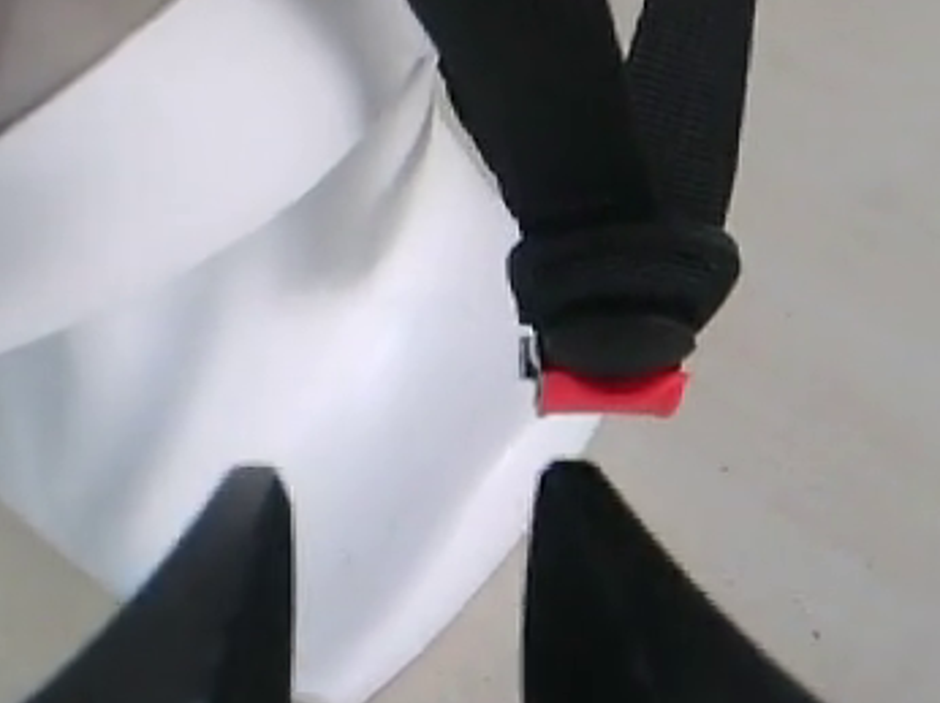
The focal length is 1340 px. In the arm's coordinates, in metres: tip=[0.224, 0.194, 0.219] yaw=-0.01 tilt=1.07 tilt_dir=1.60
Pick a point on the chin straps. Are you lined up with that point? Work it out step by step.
Chin straps: pixel (563, 69)
Where the gripper would land if lowered vertically: below the picture
Offset right in the picture ~ 0.018 m
Offset up in the picture ~ 0.064 m
Picture right, in the arm's axes = (cos(yaw), sin(yaw)) = (cos(-0.01), sin(-0.01)) = (1.000, -0.010)
Picture up, in the arm's axes = (-sin(yaw), cos(yaw)) = (0.010, 1.000)
Move = offset right * picture right + offset up * picture up = 0.018 * (1.000, -0.010) + 0.064 * (0.010, 1.000) = (0.019, 0.064) m
New position = tip + move = (0.224, 0.194) + (0.019, 0.064) = (0.243, 0.258) m
Distance to move = sqrt(0.019**2 + 0.064**2) = 0.067 m
Lined up (within 0.02 m)? 0.067 >= 0.02, so no
